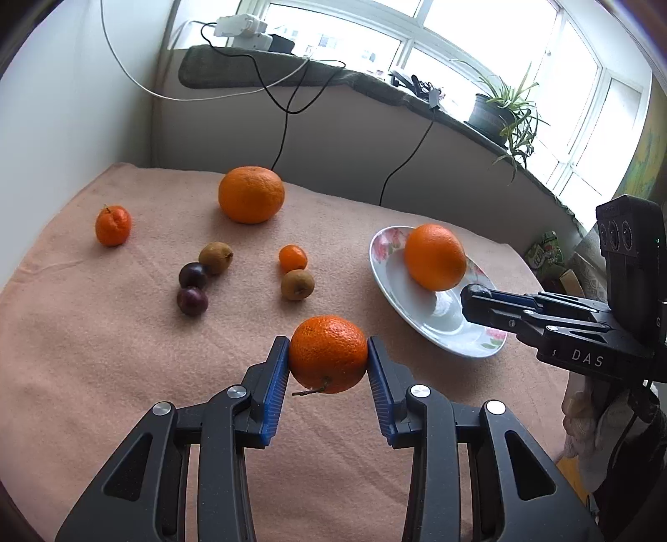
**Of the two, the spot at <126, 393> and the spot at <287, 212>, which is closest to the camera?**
spot at <126, 393>

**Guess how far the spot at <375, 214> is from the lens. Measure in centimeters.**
36.5

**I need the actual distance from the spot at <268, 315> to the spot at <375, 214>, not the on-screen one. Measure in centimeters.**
24.1

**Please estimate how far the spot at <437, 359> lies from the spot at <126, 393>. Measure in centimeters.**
24.3

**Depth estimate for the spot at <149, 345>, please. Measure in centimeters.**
13.9

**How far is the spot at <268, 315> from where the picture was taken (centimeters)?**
19.2

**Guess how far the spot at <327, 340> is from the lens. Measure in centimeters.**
10.2

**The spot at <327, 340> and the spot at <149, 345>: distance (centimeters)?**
12.8

